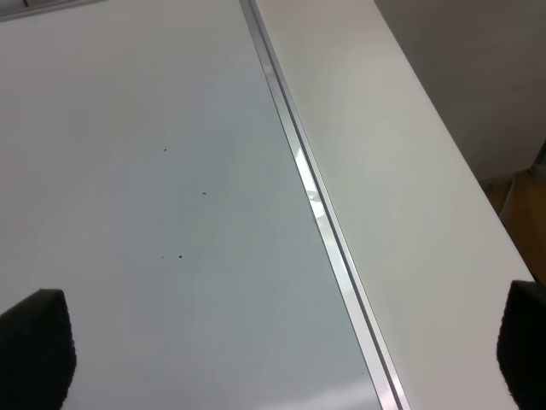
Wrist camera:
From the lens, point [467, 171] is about 46.1 cm away.
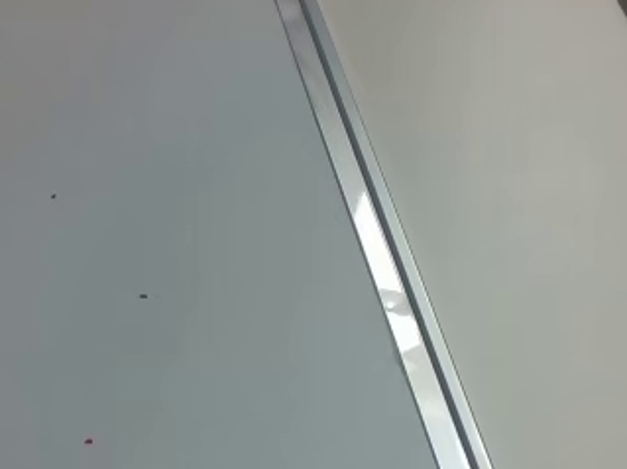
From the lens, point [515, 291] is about 45.1 cm away.
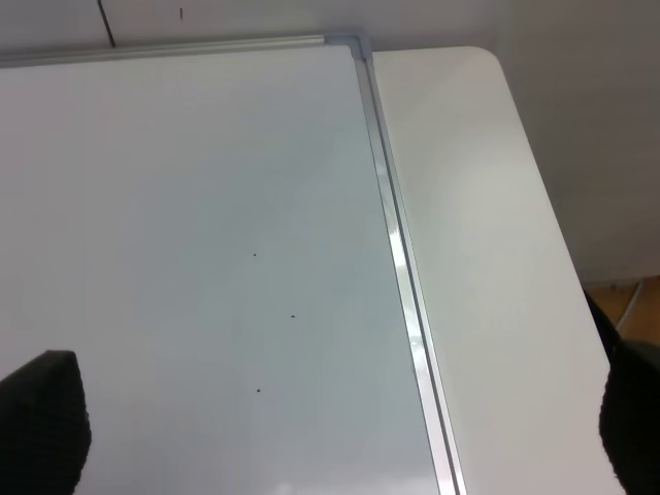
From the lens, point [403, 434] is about 43.0 cm away.
